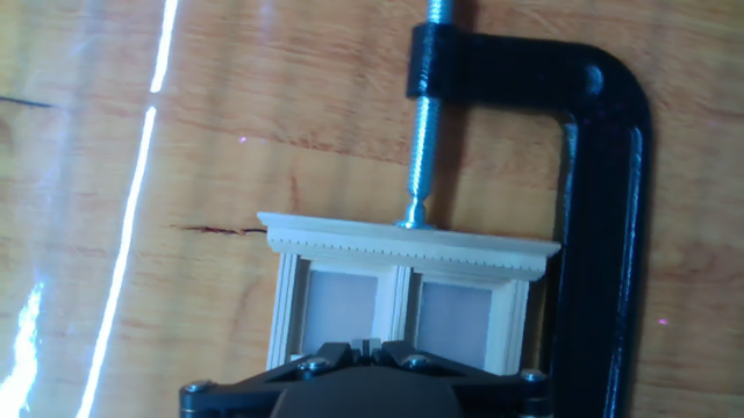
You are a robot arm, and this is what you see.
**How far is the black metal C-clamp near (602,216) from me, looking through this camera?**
285mm

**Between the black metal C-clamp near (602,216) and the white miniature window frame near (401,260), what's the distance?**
111mm

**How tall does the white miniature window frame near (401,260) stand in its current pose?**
21mm

